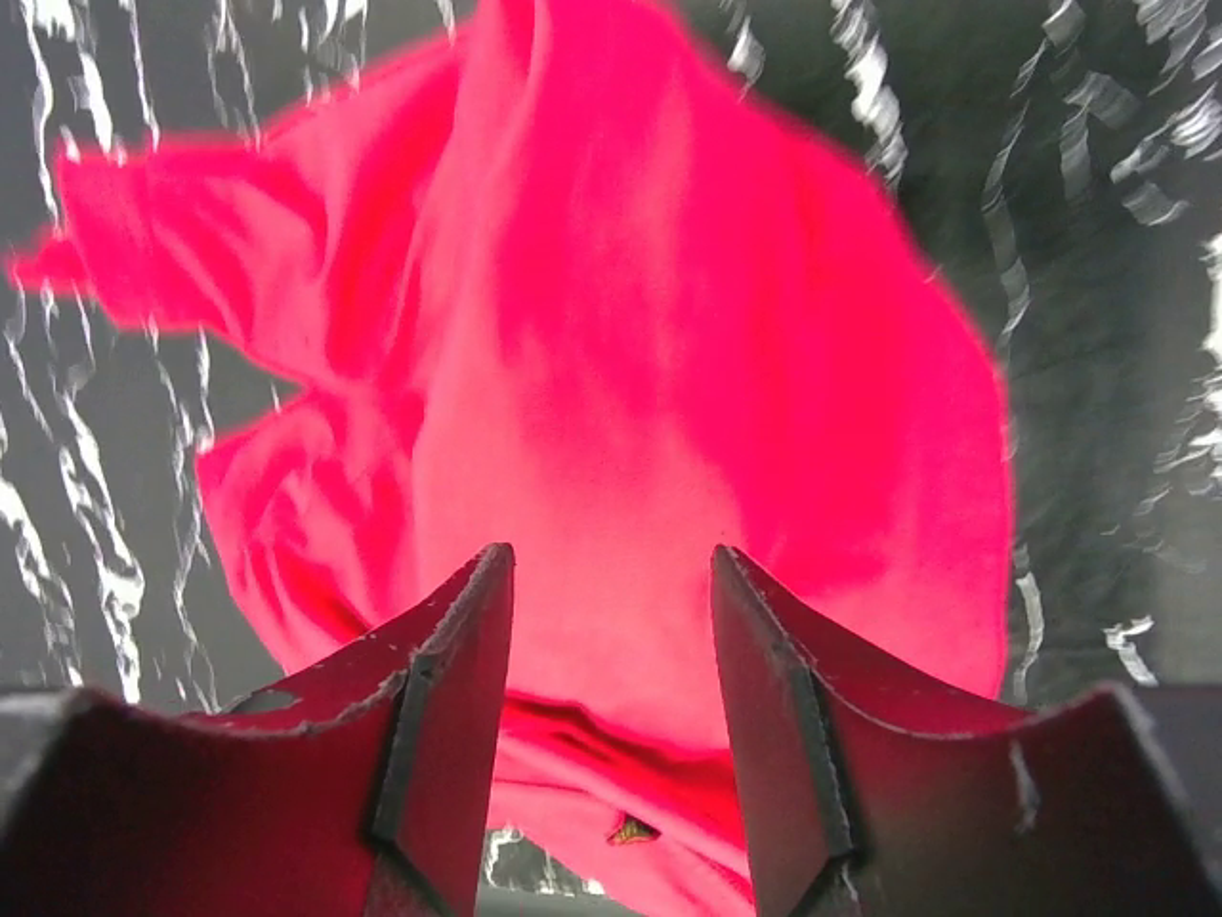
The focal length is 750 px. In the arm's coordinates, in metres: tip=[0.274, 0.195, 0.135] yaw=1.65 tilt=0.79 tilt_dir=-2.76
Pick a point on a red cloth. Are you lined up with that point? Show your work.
Red cloth: pixel (600, 319)
Spot straight below the gripper: (692, 496)
Gap right in the image ≈ -0.026 m
Gap up in the image ≈ 0.053 m
Image right, in the arm's axes = (cos(yaw), sin(yaw)) = (cos(1.65), sin(1.65)) = (-0.079, 0.997)
Image up, in the arm's axes = (-sin(yaw), cos(yaw)) = (-0.997, -0.079)
Move = gap right * image right + gap up * image up = -0.026 * (-0.079, 0.997) + 0.053 * (-0.997, -0.079) = (-0.051, -0.030) m
New position = tip + move = (0.274, 0.195) + (-0.051, -0.030) = (0.223, 0.165) m
Length of the move = sqrt((-0.051)^2 + (-0.030)^2) = 0.059 m
Lined up (within 0.02 m)? 0.059 >= 0.02, so no
